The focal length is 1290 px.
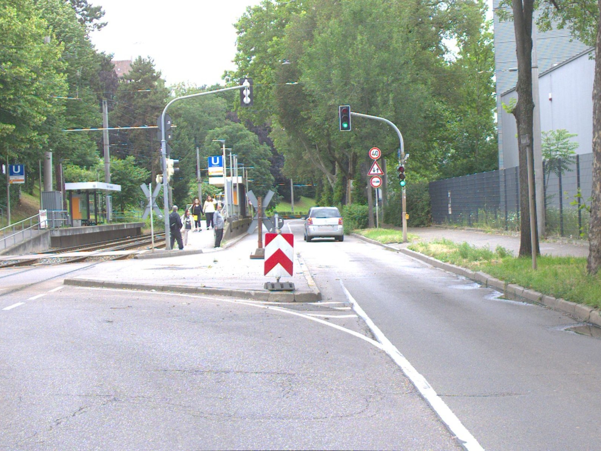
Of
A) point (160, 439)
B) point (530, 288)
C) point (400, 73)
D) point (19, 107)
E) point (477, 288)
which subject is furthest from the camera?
point (400, 73)

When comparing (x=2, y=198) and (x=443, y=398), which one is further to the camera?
(x=2, y=198)

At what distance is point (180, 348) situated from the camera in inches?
551

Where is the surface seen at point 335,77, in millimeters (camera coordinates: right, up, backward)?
(1869, 7715, -67759)

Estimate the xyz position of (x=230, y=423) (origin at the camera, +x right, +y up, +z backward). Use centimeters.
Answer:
(-50, -139, -910)

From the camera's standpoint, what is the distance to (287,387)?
36.5 ft

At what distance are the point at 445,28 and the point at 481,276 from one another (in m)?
45.7

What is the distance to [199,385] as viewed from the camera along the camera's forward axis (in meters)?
11.1

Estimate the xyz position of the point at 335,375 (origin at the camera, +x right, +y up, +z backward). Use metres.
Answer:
(0.32, -1.38, -11.92)

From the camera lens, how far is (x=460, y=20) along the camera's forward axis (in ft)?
239

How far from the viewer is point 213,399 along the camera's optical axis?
1035 centimetres

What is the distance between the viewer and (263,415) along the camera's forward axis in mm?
9553

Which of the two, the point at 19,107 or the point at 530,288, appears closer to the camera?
the point at 530,288

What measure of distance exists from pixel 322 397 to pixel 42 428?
256 centimetres

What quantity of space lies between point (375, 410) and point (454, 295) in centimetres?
1340

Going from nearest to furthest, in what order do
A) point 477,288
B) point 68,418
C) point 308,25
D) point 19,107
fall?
point 68,418
point 477,288
point 19,107
point 308,25

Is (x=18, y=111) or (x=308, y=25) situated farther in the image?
(x=308, y=25)

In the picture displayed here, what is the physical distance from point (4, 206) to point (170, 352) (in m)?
56.6

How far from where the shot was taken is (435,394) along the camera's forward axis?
35.4 feet

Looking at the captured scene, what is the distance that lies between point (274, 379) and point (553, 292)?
1062cm

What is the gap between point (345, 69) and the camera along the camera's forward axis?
67.6 meters

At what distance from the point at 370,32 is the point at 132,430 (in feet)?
195

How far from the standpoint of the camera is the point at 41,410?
381 inches
